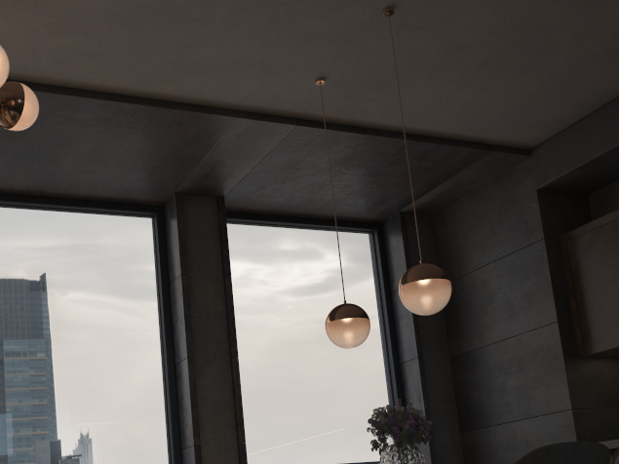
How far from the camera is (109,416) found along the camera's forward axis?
5689 millimetres

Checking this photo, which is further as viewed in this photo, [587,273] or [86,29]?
[587,273]

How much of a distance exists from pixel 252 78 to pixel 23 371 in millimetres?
2430

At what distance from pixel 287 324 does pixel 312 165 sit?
1307mm

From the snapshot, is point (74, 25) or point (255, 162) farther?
point (255, 162)

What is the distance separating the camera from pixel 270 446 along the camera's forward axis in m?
6.17

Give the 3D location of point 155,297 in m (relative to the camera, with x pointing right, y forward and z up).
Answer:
(-1.11, 6.15, -0.47)

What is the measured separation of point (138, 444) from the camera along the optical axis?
572cm

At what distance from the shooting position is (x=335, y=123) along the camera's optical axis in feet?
18.2

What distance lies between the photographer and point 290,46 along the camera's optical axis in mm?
4640

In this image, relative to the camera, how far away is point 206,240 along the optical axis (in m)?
6.19

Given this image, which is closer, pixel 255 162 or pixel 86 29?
pixel 86 29

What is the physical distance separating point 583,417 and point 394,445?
2.27m

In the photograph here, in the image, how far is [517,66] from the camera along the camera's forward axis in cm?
513

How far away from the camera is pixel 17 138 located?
5.14 meters

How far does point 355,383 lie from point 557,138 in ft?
7.60

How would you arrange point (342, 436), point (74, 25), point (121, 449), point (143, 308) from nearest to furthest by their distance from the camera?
1. point (74, 25)
2. point (121, 449)
3. point (143, 308)
4. point (342, 436)

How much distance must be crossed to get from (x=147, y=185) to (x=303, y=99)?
1.42 m

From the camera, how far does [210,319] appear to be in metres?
5.99

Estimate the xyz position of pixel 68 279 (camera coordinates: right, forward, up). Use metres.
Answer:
(-1.66, 5.89, -0.32)

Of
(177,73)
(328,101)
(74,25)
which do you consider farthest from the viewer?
(328,101)

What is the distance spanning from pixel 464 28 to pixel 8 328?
3.37 metres

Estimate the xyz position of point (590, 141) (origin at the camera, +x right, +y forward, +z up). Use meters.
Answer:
(1.81, 5.81, 0.57)
